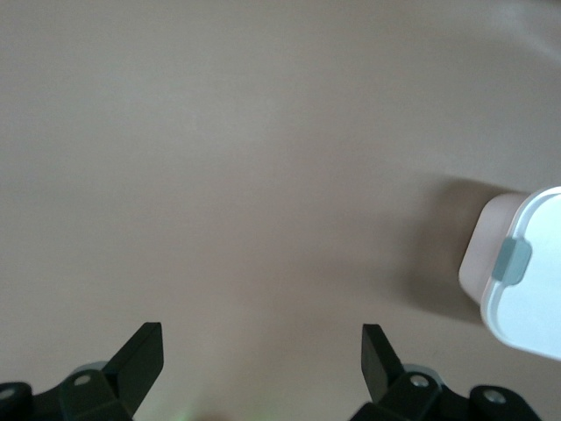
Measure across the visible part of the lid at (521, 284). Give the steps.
Actual size: about 20.7 cm
Edge pixels: (521, 205), (521, 348)
Size in pixels = 348 - 205 = 143 px
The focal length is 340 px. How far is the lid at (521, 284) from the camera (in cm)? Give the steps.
Depth = focal length * actual size / size in pixels = 340 * 20.7 / 143 = 49.2 cm
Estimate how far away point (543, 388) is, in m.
0.663
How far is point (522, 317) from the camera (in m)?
0.479
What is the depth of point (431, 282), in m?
0.636
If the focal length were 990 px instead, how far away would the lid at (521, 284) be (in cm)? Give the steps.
Depth = focal length * actual size / size in pixels = 990 * 20.7 / 143 = 143.3 cm
